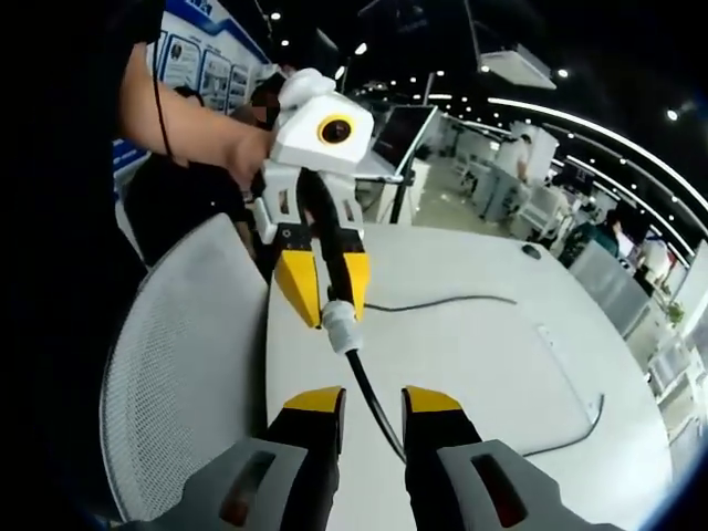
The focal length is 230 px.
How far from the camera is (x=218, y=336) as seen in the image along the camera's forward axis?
0.25m

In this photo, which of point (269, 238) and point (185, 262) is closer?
point (269, 238)

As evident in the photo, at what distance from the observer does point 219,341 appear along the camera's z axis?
249mm

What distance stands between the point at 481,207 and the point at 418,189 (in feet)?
6.81

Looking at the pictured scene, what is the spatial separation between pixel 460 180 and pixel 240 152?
4968 millimetres

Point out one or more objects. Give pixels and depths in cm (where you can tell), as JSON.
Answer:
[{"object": "gland", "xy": [341, 321], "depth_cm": 13.4}, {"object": "cable", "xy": [360, 371]}]

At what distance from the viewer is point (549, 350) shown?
1.297 ft

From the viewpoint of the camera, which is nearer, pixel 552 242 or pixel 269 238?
pixel 269 238

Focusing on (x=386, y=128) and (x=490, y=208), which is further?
(x=490, y=208)

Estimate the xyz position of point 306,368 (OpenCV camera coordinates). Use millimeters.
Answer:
(-79, 129, 298)

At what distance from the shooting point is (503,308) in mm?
486

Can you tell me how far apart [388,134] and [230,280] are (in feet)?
2.35

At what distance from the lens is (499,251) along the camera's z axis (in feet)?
2.42

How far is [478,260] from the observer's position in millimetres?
647

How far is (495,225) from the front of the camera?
328.7 cm

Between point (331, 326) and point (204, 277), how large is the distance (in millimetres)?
224

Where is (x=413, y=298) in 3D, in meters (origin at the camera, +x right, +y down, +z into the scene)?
(0.097, 0.046, 0.458)

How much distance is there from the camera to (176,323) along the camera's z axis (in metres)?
0.19
